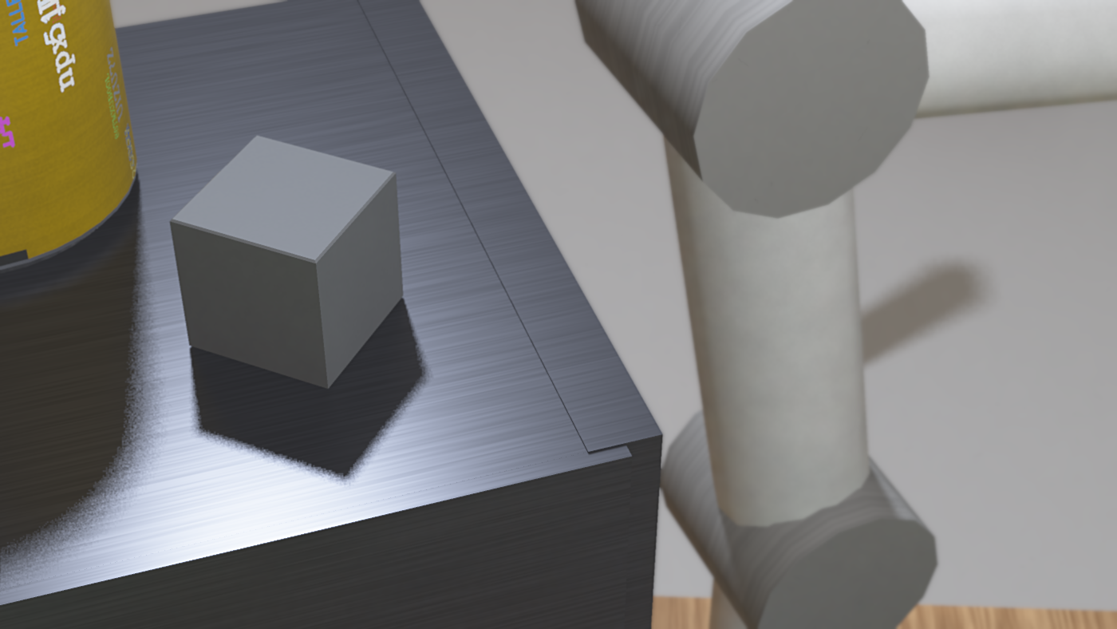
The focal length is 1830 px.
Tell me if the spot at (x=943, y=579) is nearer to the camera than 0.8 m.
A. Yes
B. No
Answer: B. No
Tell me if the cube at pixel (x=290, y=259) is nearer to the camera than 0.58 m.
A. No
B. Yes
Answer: B. Yes
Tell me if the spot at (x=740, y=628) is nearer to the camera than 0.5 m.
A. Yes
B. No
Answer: B. No
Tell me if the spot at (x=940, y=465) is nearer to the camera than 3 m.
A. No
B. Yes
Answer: B. Yes
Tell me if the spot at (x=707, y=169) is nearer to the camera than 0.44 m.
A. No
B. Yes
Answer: A. No
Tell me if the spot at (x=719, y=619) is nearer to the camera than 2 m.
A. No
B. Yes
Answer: B. Yes
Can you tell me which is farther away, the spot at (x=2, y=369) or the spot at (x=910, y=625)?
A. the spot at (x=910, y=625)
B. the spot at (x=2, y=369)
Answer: A. the spot at (x=910, y=625)
